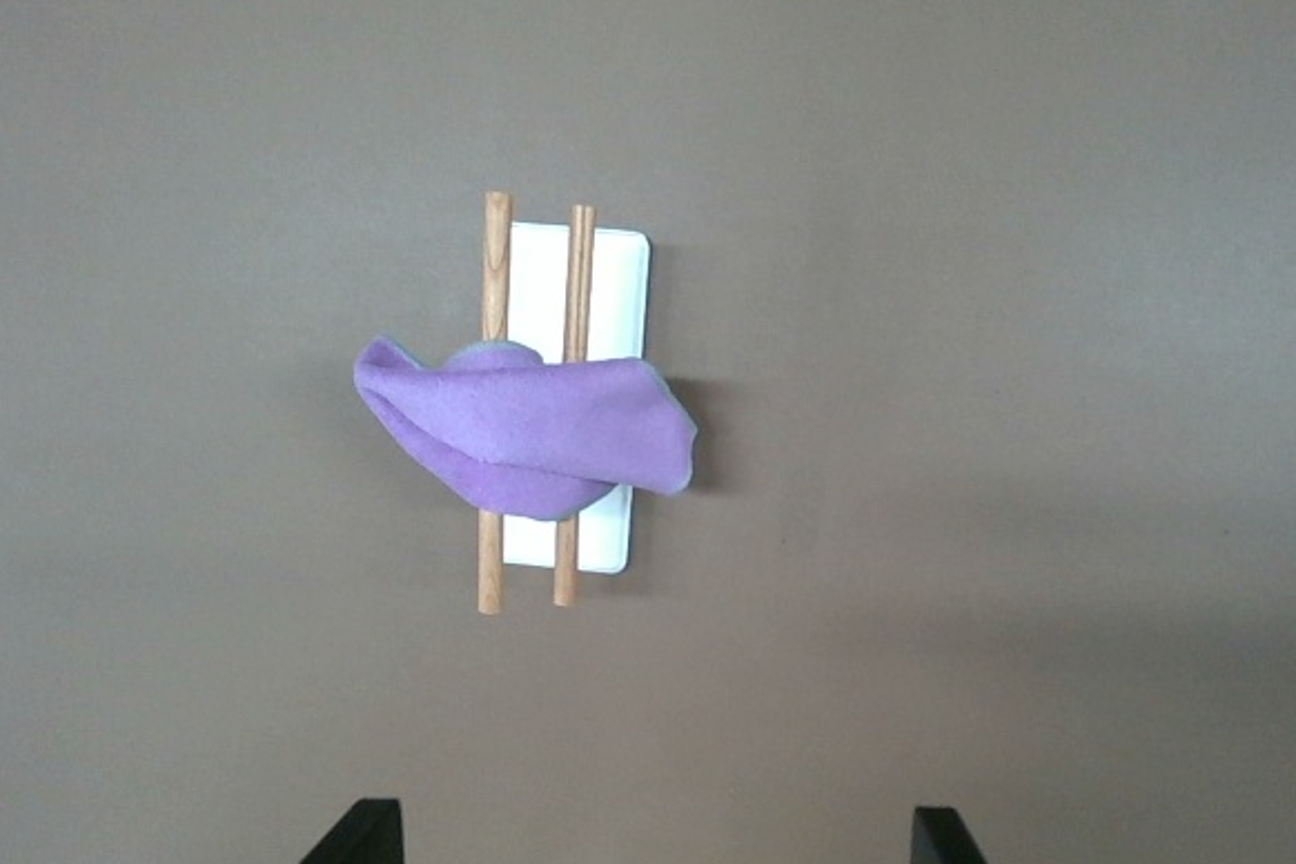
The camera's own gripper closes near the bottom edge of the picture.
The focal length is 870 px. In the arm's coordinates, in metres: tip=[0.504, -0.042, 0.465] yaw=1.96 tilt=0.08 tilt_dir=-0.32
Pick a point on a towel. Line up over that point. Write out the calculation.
Towel: pixel (528, 430)
Where the gripper would land: (736, 516)
Offset right in the picture: about -0.111 m
Offset up in the picture: about 0.068 m
Picture right, in the arm's axes = (cos(yaw), sin(yaw)) = (cos(1.96), sin(1.96)) = (-0.379, 0.925)
Picture up, in the arm's axes = (-sin(yaw), cos(yaw)) = (-0.925, -0.379)
Move = offset right * picture right + offset up * picture up = -0.111 * (-0.379, 0.925) + 0.068 * (-0.925, -0.379) = (-0.021, -0.128) m
New position = tip + move = (0.504, -0.042) + (-0.021, -0.128) = (0.483, -0.170) m
Length of the move = sqrt((-0.021)^2 + (-0.128)^2) = 0.130 m
Lined up already (within 0.02 m)? 0.130 >= 0.02, so no
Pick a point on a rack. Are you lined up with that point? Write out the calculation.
Rack: pixel (580, 297)
Where the gripper would land: (736, 516)
Offset right in the picture: about -0.087 m
Offset up in the picture: about 0.145 m
Picture right, in the arm's axes = (cos(yaw), sin(yaw)) = (cos(1.96), sin(1.96)) = (-0.379, 0.925)
Picture up, in the arm's axes = (-sin(yaw), cos(yaw)) = (-0.925, -0.379)
Move = offset right * picture right + offset up * picture up = -0.087 * (-0.379, 0.925) + 0.145 * (-0.925, -0.379) = (-0.101, -0.135) m
New position = tip + move = (0.504, -0.042) + (-0.101, -0.135) = (0.403, -0.177) m
Length of the move = sqrt((-0.101)^2 + (-0.135)^2) = 0.169 m
Lined up (within 0.02 m)? 0.169 >= 0.02, so no
